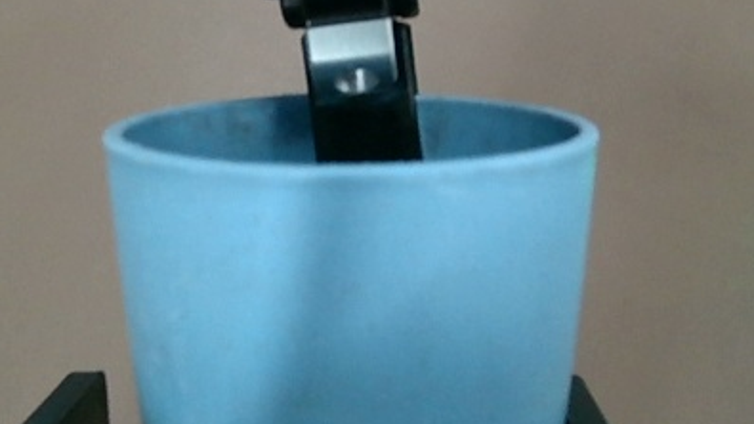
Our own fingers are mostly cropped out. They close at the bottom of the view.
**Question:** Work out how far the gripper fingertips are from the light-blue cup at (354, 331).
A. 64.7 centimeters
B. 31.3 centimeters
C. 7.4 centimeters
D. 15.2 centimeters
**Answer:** C

